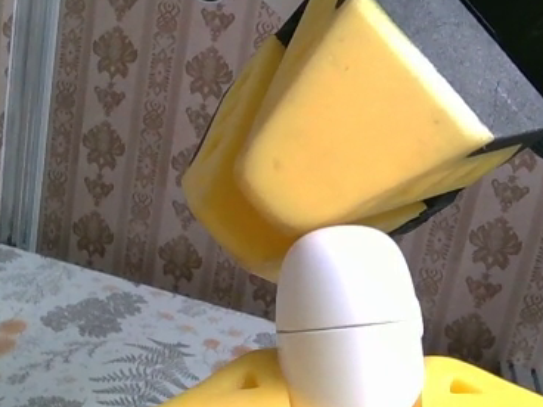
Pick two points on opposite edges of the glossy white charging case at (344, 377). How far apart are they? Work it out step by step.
Physical size ≈ 1.8 cm
Opposite edges: (285, 380), (423, 375)
Size in pixels = sqrt((423 - 285)^2 + (380 - 375)^2) = 138 px
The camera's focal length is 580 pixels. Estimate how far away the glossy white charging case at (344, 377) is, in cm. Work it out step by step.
Depth = focal length * physical size / size in pixels = 580 * 1.8 / 138 = 7.6 cm
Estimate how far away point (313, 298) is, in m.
0.08
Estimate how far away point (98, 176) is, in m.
0.83
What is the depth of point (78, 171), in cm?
84.0
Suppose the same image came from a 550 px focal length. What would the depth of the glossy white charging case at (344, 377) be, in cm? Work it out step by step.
Depth = focal length * physical size / size in pixels = 550 * 1.8 / 138 = 7.2 cm
